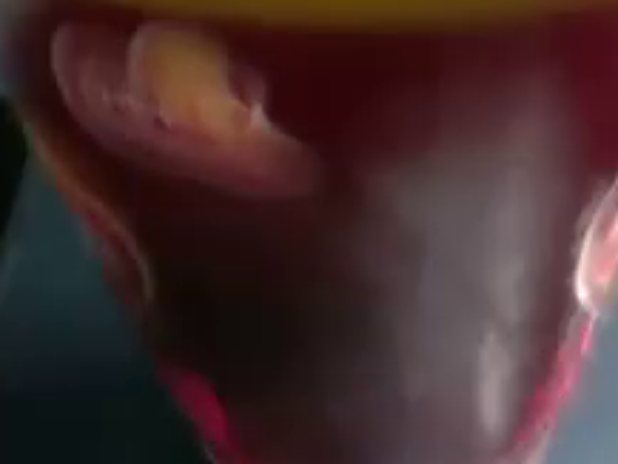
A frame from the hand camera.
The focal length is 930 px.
### Depth to pixel [98, 391], please. Give it in centimeters.
Looks like 24.1 centimeters.

### Give the 3D distance separating pixel [98, 462] and pixel [66, 317]. Give it in centimeters.
Somewhere around 4.1 centimeters.

### Where along the depth axis is pixel [66, 320], counting from the camera, in centimeters?
Somewhere near 25.0 centimeters.

